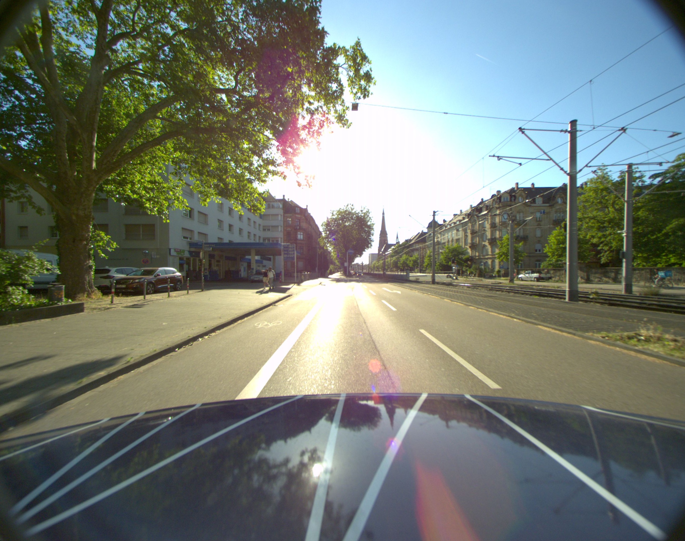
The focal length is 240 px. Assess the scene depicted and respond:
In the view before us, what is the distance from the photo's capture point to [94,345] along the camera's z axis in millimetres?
5197

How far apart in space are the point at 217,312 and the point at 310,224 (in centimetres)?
6630

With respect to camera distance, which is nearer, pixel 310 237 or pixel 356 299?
pixel 356 299

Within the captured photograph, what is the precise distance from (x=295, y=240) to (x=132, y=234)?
34.8m

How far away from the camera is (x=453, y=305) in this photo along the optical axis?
10.3 metres

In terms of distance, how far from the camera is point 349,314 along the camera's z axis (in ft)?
29.8

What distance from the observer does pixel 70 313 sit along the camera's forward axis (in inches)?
298

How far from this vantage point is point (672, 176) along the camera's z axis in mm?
23114

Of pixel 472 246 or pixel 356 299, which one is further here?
pixel 472 246

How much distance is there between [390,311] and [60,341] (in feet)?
29.8

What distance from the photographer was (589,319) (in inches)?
272

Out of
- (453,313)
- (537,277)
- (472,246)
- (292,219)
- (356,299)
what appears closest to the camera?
(453,313)

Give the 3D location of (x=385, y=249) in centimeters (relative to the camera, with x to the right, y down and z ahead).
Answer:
(953, -547, 5473)

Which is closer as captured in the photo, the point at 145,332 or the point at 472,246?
the point at 145,332

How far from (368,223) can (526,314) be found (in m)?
66.3

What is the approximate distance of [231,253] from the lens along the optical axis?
41.2m

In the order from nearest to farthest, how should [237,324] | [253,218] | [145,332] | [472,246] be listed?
[145,332] < [237,324] < [253,218] < [472,246]

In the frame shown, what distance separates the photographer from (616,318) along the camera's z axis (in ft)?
23.1

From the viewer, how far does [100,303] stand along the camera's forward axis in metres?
10.1

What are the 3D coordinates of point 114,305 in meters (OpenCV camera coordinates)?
(-9.57, 1.34, 10.02)

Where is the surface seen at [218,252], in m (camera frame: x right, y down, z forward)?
(-19.18, -3.11, 36.72)

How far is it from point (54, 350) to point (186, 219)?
2899cm

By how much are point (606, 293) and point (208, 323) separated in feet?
73.0
